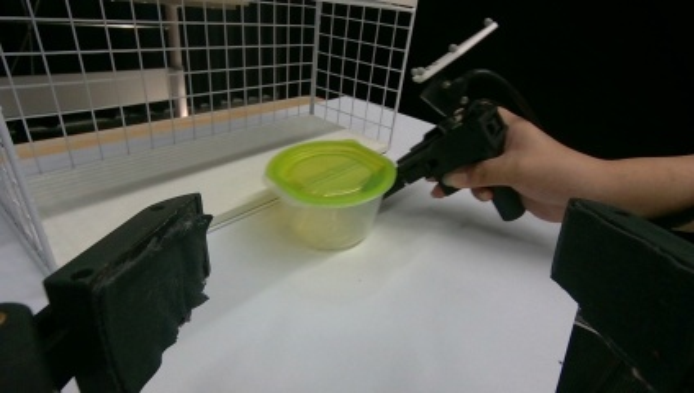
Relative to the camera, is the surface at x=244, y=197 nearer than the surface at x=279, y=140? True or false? true
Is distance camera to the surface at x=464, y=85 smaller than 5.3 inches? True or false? false
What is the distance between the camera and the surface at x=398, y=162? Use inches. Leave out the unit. 14
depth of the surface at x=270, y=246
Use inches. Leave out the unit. 12
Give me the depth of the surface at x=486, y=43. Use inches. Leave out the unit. 28
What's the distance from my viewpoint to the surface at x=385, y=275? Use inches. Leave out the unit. 11
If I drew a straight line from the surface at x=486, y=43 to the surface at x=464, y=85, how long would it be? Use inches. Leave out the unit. 20
